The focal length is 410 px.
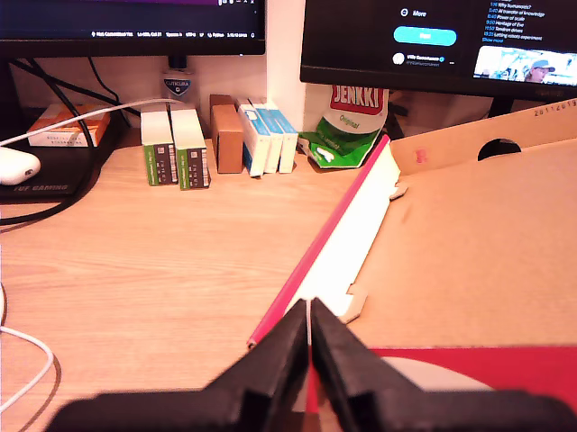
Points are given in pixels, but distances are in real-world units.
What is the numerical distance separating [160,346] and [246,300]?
0.071 meters

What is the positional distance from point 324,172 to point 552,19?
0.959 ft

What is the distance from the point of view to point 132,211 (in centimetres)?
41.4

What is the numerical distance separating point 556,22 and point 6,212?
585mm

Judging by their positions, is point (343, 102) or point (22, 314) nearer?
point (22, 314)

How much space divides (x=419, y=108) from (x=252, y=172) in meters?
0.292

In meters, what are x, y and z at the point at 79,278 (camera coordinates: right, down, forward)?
(-0.174, 0.043, 0.325)

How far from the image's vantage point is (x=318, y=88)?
22.55 inches

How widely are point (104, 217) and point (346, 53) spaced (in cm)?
30.9

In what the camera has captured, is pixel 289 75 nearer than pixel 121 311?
No

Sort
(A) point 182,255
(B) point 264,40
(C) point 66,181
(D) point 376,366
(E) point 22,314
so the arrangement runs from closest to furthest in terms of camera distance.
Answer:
(D) point 376,366 → (E) point 22,314 → (A) point 182,255 → (C) point 66,181 → (B) point 264,40

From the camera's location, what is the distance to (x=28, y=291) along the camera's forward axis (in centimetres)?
31.1

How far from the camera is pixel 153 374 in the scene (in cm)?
25.7

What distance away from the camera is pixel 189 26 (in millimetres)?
458

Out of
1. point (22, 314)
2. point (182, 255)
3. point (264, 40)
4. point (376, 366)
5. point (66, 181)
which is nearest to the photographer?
point (376, 366)

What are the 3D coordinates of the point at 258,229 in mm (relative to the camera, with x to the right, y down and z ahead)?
(-40, 5, 402)

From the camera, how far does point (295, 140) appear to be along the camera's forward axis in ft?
1.630

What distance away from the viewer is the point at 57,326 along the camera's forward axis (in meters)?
0.284

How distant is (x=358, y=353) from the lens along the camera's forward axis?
0.094 metres

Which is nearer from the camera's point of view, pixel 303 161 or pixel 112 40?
pixel 112 40

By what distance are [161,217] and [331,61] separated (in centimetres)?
25.2

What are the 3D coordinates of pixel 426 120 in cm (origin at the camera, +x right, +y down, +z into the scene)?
(19.8, -16.2, 63.3)

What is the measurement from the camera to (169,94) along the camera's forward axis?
0.570m
